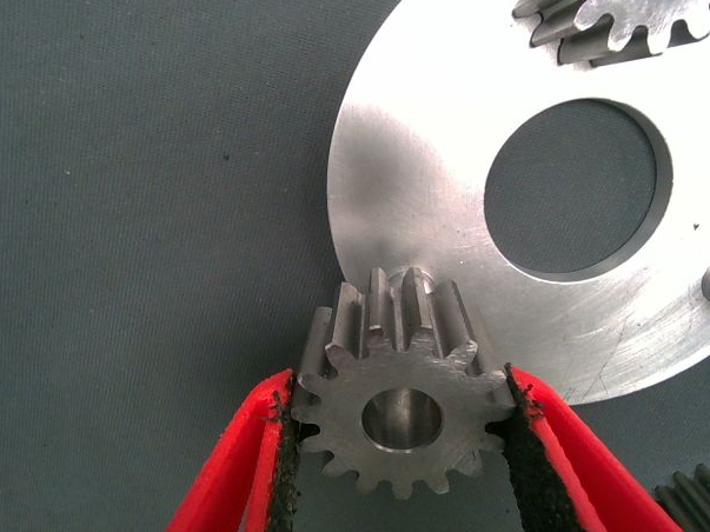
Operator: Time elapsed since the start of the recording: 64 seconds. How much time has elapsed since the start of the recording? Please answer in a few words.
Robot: 64 seconds
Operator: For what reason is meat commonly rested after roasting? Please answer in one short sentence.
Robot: Resting allows the meat to retain more of its juices when it is cut.
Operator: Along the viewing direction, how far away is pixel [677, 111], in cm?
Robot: 11.6 centimeters.
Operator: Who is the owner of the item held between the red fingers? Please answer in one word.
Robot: Unknown
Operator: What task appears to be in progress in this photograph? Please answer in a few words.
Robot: Assembling mechanical parts
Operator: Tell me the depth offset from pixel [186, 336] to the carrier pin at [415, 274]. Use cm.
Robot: -5.0 centimeters.
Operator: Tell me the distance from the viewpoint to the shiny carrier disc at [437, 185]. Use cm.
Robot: 12.4 centimeters.
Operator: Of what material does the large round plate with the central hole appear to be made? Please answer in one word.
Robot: Metal
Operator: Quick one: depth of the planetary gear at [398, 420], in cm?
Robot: 9.3 centimeters.
